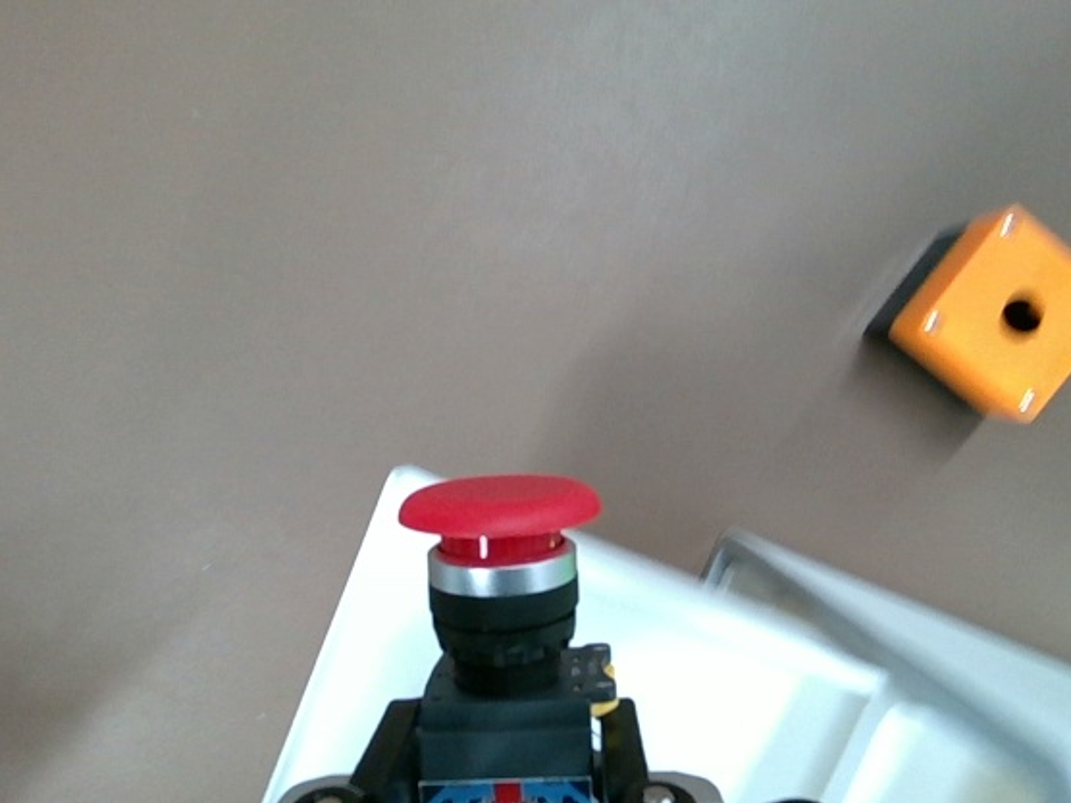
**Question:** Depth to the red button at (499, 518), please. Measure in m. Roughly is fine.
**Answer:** The red button at (499, 518) sits about 0.14 m away.

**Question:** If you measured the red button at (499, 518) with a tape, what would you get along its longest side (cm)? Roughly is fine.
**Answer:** About 4 cm.

